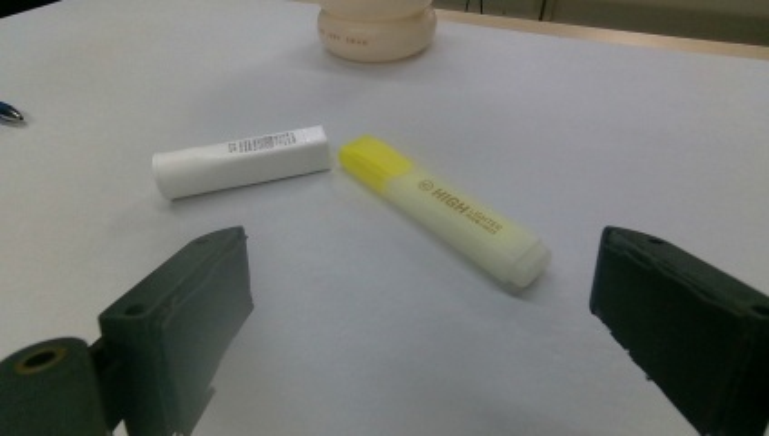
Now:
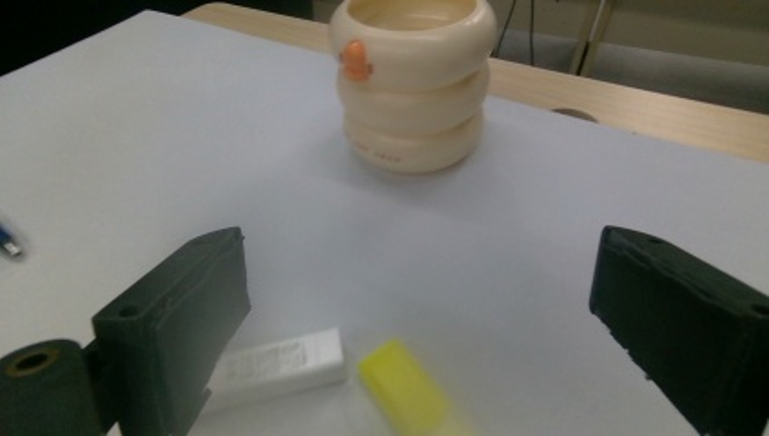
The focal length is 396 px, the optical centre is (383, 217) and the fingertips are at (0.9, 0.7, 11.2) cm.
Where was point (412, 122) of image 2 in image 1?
[377, 5]
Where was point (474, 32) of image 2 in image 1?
out of view
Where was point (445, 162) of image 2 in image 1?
[407, 50]
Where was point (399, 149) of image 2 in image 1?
[367, 35]
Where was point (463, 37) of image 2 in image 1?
out of view
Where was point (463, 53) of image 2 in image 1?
out of view
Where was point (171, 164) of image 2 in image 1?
[162, 67]
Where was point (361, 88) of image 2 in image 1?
out of view
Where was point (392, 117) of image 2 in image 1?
[360, 2]
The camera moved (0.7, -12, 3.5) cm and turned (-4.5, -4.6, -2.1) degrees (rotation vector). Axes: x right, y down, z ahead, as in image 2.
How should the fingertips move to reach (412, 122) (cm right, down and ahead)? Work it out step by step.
In image 1: (377, 5)
Lens distortion: small
Corrected for the turn = (377, 5) rotated by (4.5, 4.6, 2.1) degrees = (418, -37)
Shift in y = -37 − 122 = -159 px
Pixels from centre = -37 − 217 = -254 px
Depth = (focal length × move down − pixels from centre × move ahead) ÷ shift = (396 × (-12) − (-254) × 3.5) ÷ (-159) = (-4752 − (-889)) ÷ (-159) = -3863 ÷ (-159) = 24.3 cm
Right of the camera = (x − centre x) × depth ÷ focal length = (412 − 383) × 24.3 ÷ 396 = 1.8 cm
Down from the camera = (y − centre y) × depth ÷ focal length = (122 − 217) × 24.3 ÷ 396 = -5.8 cm
Offset = (right, down, depth) − fingertips = (1.8, -5.8, 24.3) − (0.9, 0.7, 11.2) = (0.9, -6.5, 13.1) cm
Between the fingers? no
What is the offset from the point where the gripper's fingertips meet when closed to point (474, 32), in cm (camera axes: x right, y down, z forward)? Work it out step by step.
In image 1: out of view, so can't triangulate
Depth by eye ≈ 21.9 cm
Right of the camera = (x − centre x) × depth ÷ focal length = (474 − 383) × 21.9 ÷ 396 = 5.0 cm
Down from the camera = (y − centre y) × depth ÷ focal length = (32 − 217) × 21.9 ÷ 396 = -10.2 cm
Offset = (right, down, depth) − fingertips = (5.0, -10.2, 21.9) − (0.9, 0.7, 11.2) = (4.1, -10.9, 10.7) cm
Between the fingers? no
